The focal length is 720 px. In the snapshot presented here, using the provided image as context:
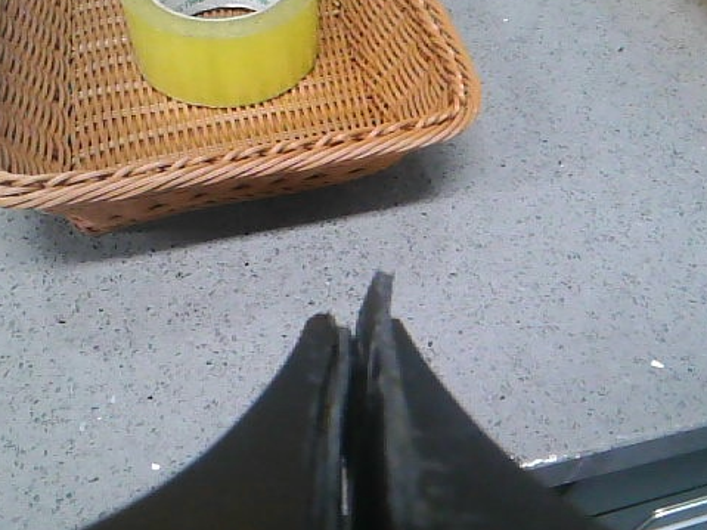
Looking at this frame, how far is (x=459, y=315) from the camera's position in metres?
0.353

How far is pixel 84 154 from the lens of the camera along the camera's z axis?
39.2cm

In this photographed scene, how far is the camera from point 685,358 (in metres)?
0.342

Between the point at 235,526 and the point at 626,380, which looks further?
the point at 626,380

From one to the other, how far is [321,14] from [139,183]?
212 mm

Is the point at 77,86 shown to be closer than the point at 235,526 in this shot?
No

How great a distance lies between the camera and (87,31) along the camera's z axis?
0.451 meters

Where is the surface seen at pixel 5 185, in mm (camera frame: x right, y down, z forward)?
(-147, -34, 307)

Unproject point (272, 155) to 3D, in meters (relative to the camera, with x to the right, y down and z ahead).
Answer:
(-0.036, -0.049, 0.319)

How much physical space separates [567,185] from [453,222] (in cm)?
7.1

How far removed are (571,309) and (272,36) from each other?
0.683 ft

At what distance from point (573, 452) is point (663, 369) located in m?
0.062

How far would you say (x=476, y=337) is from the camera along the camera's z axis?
13.61 inches

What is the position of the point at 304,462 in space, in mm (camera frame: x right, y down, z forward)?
(-5, 20, 76)

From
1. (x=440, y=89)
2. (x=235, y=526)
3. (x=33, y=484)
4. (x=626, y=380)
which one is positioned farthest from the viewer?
(x=440, y=89)

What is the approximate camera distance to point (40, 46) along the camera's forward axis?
41.4cm

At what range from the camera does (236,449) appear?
0.264 ft

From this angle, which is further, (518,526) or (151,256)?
(151,256)

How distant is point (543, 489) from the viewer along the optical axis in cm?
7.4

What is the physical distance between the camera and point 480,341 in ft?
1.131

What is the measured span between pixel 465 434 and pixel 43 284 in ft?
1.047

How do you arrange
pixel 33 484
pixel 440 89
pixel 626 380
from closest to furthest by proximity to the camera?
pixel 33 484 → pixel 626 380 → pixel 440 89

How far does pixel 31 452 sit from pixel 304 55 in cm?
24.5
